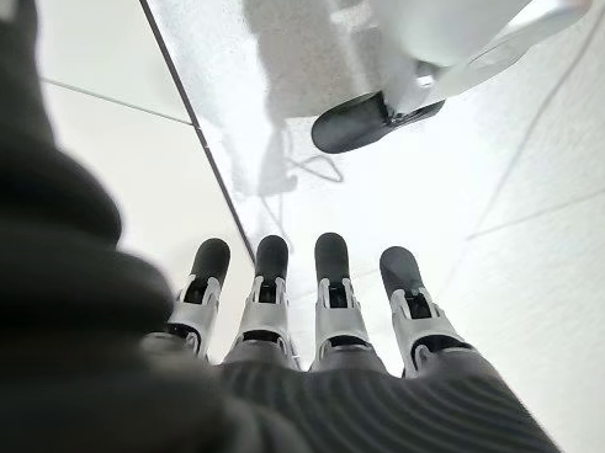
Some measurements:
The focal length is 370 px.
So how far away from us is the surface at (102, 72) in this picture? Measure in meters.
roughly 0.318 meters
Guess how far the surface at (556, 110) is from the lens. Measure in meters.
roughly 0.515 meters
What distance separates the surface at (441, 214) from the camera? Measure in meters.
roughly 0.548 meters
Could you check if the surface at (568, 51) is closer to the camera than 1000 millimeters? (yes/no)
yes
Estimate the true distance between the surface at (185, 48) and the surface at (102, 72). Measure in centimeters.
roughly 27.4 centimeters
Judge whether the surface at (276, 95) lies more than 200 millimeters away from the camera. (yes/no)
yes
